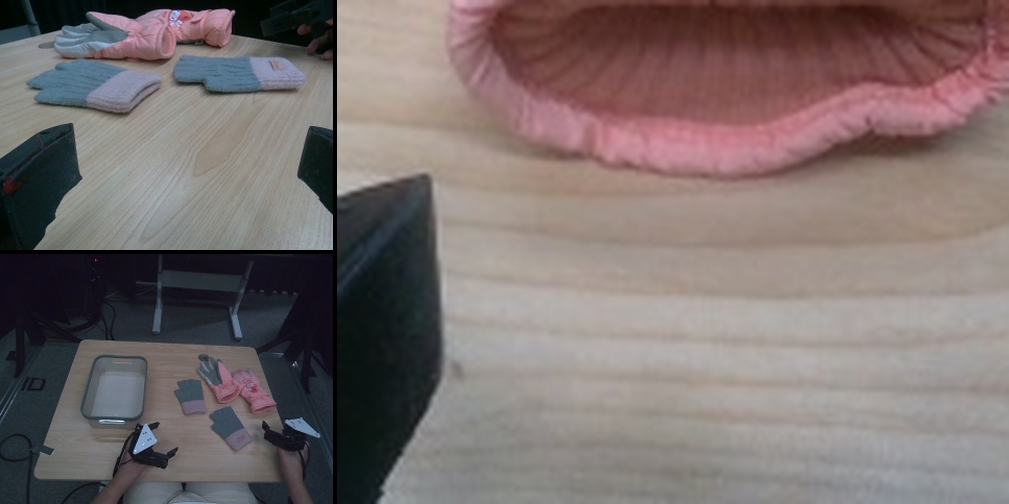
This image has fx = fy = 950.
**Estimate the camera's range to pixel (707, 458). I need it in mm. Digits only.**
136

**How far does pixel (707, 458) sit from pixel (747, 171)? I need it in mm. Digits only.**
56

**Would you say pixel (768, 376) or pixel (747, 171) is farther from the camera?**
pixel (747, 171)

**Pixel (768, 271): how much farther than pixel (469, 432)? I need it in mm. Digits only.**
22

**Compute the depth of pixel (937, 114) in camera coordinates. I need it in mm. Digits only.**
167

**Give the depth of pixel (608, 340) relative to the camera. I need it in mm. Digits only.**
148

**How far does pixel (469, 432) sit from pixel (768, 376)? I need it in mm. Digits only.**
45

